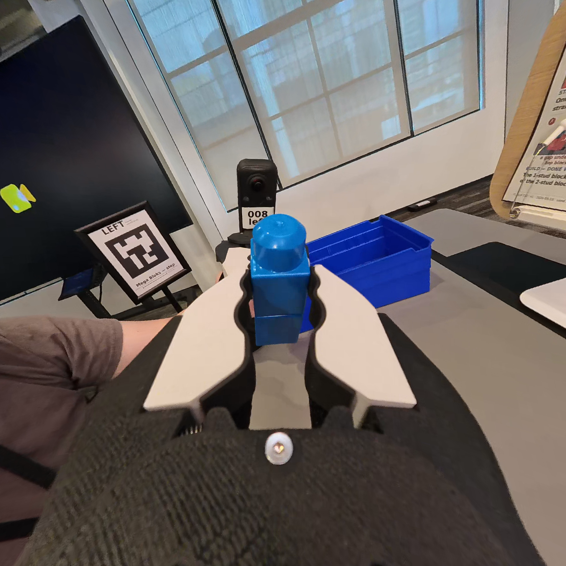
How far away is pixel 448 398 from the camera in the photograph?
0.210 feet

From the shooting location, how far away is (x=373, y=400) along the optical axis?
6.3cm

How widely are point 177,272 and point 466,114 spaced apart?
335.1 cm

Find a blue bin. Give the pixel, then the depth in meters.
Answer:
(382, 275), 0.400 meters

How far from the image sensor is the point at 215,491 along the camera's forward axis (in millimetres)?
44

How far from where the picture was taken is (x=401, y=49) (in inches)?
90.74

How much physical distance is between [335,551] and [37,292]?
3964 mm

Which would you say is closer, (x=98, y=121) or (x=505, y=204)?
(x=505, y=204)

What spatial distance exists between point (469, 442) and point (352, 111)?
315.4cm

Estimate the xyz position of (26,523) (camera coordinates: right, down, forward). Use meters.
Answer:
(-0.282, 0.265, 0.261)

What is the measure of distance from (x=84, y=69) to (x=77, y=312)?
264.5 cm

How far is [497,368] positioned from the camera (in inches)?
10.90

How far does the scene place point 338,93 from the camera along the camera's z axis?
2.44 meters

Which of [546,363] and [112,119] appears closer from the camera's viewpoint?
[546,363]

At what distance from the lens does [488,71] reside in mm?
2332

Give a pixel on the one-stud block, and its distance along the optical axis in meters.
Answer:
(279, 275), 0.120 meters

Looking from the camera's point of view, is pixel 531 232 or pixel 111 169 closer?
pixel 531 232

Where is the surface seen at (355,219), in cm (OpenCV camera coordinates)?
(88.3, -78.2, 290.9)

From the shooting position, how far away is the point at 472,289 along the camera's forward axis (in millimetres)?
395
